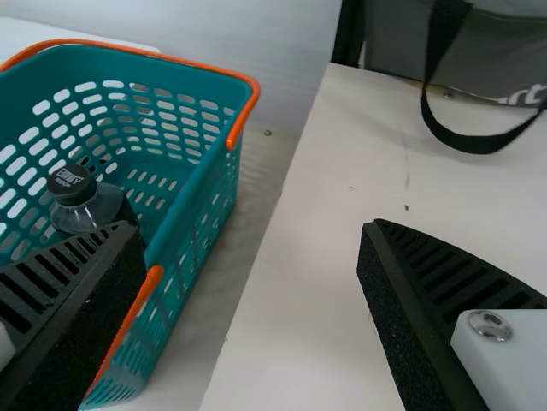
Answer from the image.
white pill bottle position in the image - not in view
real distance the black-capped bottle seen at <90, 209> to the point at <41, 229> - 14 cm
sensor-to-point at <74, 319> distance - 7 cm
